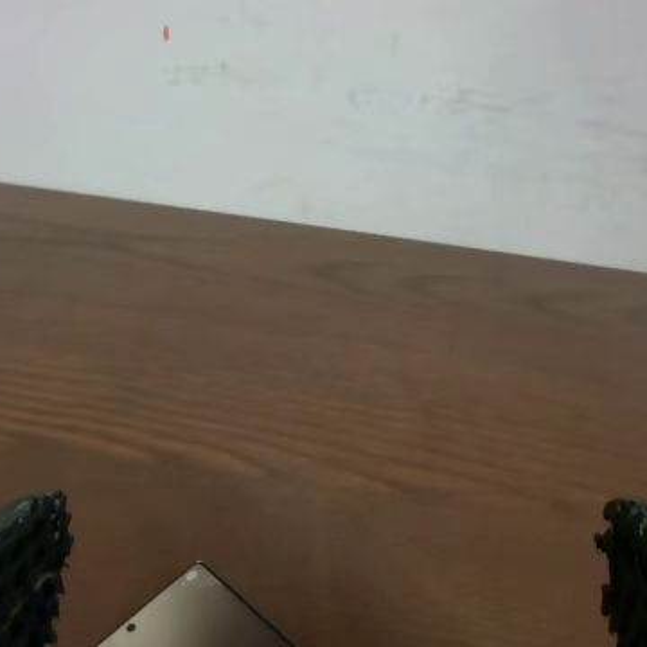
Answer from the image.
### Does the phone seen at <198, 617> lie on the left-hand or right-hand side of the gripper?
left

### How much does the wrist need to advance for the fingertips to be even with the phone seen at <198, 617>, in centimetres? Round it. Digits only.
10

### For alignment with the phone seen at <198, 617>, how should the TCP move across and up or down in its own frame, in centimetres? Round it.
6 left, then 15 down

